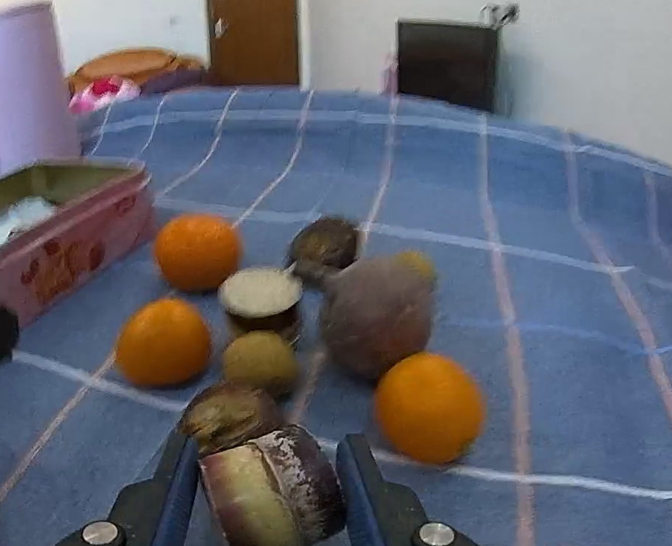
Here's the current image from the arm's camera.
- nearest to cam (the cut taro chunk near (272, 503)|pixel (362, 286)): cut taro chunk near (272, 503)
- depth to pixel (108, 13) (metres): 3.305
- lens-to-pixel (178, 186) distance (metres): 0.378
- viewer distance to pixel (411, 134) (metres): 0.423
